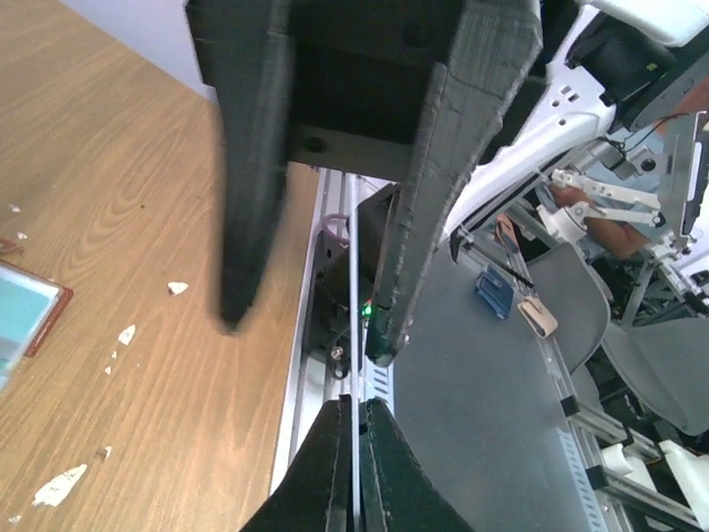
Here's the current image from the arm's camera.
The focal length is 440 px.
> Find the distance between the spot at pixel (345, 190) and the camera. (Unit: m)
About 0.702 meters
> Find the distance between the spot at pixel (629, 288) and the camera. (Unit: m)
About 3.511 meters
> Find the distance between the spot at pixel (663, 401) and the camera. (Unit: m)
About 1.341 meters
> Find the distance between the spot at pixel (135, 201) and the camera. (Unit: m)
About 0.415 meters
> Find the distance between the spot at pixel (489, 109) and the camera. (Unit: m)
About 0.090 meters
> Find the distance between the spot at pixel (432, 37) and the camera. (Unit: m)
About 0.093 meters
